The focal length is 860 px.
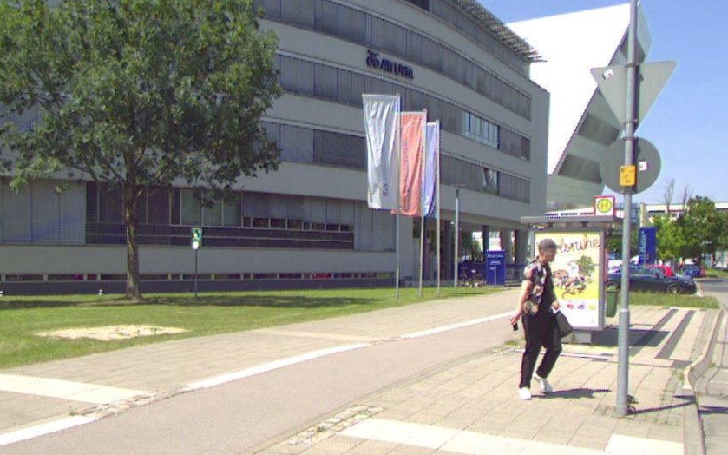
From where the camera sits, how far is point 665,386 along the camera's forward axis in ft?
36.2

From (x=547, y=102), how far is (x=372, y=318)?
60.8 meters

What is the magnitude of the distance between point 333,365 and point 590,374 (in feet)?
10.8

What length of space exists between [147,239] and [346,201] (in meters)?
13.2

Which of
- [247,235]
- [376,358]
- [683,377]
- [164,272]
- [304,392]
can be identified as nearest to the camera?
[304,392]

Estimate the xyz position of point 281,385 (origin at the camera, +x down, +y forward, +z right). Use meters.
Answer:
(1.76, 9.86, -0.95)

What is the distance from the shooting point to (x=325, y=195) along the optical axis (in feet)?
151

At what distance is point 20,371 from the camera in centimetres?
1002

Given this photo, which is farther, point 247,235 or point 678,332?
point 247,235

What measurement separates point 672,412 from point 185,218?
3180cm

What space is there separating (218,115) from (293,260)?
808 inches

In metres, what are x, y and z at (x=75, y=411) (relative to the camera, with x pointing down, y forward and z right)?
(1.68, 7.83, -2.75)

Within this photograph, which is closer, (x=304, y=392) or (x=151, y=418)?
(x=151, y=418)

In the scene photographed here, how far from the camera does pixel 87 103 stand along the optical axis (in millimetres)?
23085

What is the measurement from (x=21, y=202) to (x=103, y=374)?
2612 cm

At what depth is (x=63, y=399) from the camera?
27.4ft

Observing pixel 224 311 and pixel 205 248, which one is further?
pixel 205 248

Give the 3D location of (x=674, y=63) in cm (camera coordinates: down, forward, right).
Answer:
(-162, 980, 314)

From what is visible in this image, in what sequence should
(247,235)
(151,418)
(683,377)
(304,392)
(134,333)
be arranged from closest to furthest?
(151,418)
(304,392)
(683,377)
(134,333)
(247,235)

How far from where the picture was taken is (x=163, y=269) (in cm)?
3790

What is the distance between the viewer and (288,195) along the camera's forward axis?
43739 millimetres

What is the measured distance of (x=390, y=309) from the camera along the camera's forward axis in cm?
2445

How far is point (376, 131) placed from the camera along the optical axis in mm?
31731
